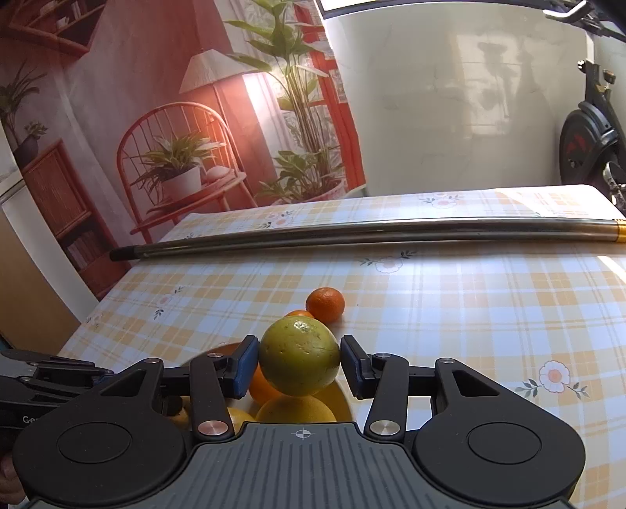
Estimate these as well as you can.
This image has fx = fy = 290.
Distance of the yellow-green fruit at [299, 362] from camera < 7 centimeters? Reply YES or NO.
=> NO
Please report the distance between the lens and the point at [374, 85]. Use a full sentence.
=> Measured from the camera, the point at [374, 85] is 107.7 centimeters away.
From the camera's point of view, is the point at [81, 237] or the point at [73, 139] farther away? Use a full sentence.
=> Given the point at [73, 139] and the point at [81, 237], the farther one from the lens is the point at [81, 237].
What is the distance between the camera and the point at [531, 156]? Use a full sentence.
=> The distance between the lens and the point at [531, 156] is 98.2 centimeters.
What is the distance between the camera and the point at [283, 187]? Use a full sentence.
=> The camera sees the point at [283, 187] at a depth of 108.5 centimeters.
